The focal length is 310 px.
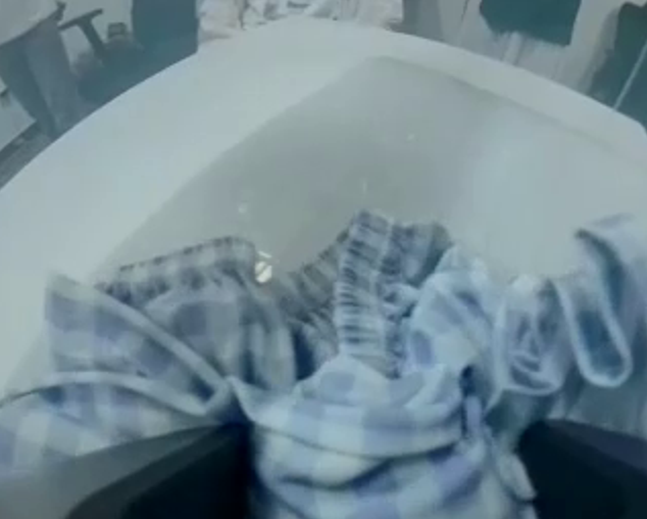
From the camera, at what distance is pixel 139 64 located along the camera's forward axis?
1.331 meters

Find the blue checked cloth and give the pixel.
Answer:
[635, 336]

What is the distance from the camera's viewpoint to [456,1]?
1388 millimetres

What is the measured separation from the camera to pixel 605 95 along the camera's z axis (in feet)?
3.516

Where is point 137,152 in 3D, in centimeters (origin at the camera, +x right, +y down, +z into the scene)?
(-15.7, -8.9, 23.9)

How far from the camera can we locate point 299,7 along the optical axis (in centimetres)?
72.0

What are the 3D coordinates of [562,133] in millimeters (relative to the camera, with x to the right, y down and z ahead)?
(240, -134, 247)

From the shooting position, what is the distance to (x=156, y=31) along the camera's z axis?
1.297m

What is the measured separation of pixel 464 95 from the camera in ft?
0.924

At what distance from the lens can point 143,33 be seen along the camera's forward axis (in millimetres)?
1305

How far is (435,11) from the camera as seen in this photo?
1486 mm
